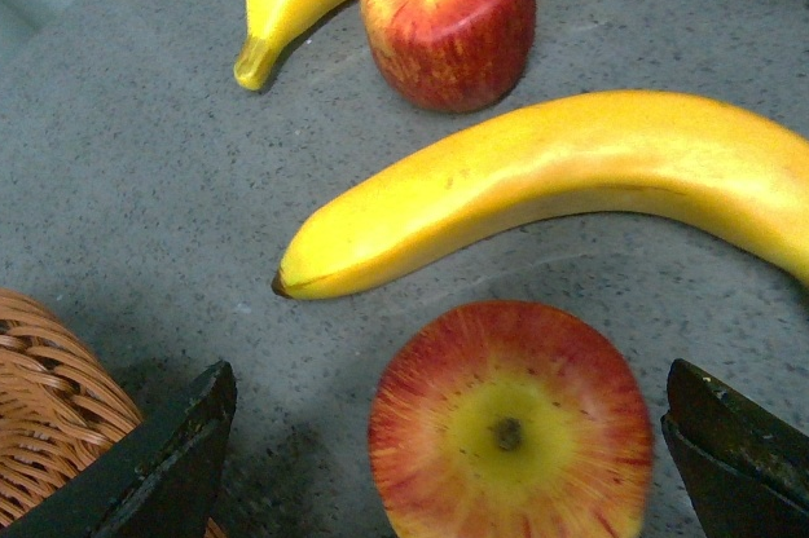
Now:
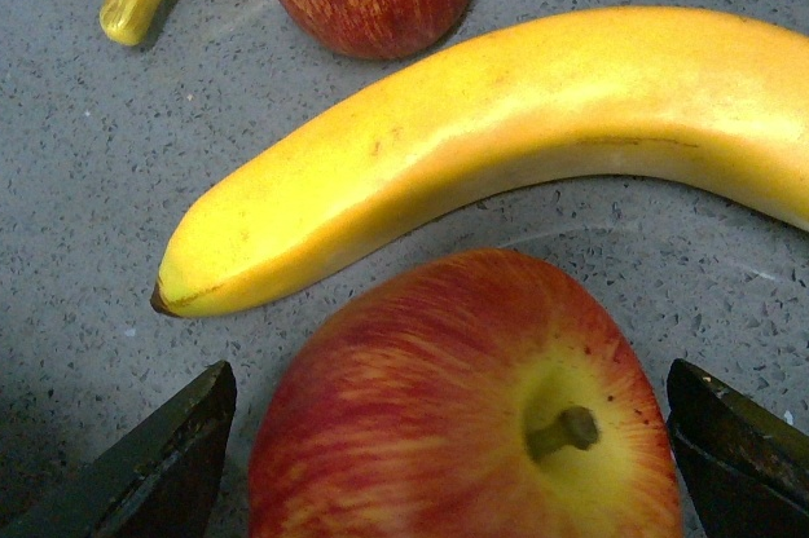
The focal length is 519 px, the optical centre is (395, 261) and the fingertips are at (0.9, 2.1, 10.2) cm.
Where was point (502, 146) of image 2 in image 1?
[542, 187]
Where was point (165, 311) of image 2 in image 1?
[282, 292]
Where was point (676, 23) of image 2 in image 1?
[672, 105]
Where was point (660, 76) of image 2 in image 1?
[659, 143]
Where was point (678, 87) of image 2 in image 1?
[672, 151]
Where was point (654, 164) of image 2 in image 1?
[656, 206]
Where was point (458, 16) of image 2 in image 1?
[513, 82]
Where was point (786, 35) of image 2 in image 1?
[751, 118]
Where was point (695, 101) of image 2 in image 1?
[683, 162]
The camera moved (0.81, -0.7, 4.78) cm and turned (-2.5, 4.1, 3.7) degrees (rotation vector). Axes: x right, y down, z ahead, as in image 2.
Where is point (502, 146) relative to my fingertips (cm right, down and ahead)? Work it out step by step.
In image 1: (542, 187)
Lens distortion: small
With the camera's turn undone = (542, 187) rotated by (2.5, -4.1, -3.7) degrees = (498, 157)
Shift in y = 157 - 146 = 11 px
Pixels from centre = 157 - 261 = -104 px
Depth = (focal length * move down - pixels from centre * move ahead) / shift = (519 * (-0.7) - (-104) * 4.78) / 11 = (-363.3 - (-497.12)) / 11 = 133.82 / 11 = 12.2 cm
Right of the camera = (x - centre x) * depth / focal length = (502 - 395) * 12.2 / 519 = 2.5 cm
Down from the camera = (y - centre y) * depth / focal length = (146 - 261) * 12.2 / 519 = -2.7 cm
Offset = (right, down, depth) - fingertips = (2.5, -2.7, 12.2) - (0.9, 2.1, 10.2) = (1.6, -4.8, 2.0) cm
Is that point where the fingertips would close? no
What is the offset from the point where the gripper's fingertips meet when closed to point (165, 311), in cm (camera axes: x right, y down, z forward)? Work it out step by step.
In image 1: (282, 292)
Lens distortion: small
With the camera's turn undone = (282, 292) rotated by (2.5, -4.1, -3.7) degrees = (244, 278)
Shift in x = 244 - 165 = 79 px
Pixels from centre = 244 - 395 = -151 px
Depth = (focal length * move right - pixels from centre * move ahead) / shift = (519 * 0.81 - (-151) * 4.78) / 79 = (420.39 - (-721.78)) / 79 = 1142.17 / 79 = 14.5 cm
Right of the camera = (x - centre x) * depth / focal length = (165 - 395) * 14.5 / 519 = -6.4 cm
Down from the camera = (y - centre y) * depth / focal length = (311 - 261) * 14.5 / 519 = 1.4 cm
Offset = (right, down, depth) - fingertips = (-6.4, 1.4, 14.5) - (0.9, 2.1, 10.2) = (-7.3, -0.7, 4.3) cm
Is that point where the fingertips would close? no
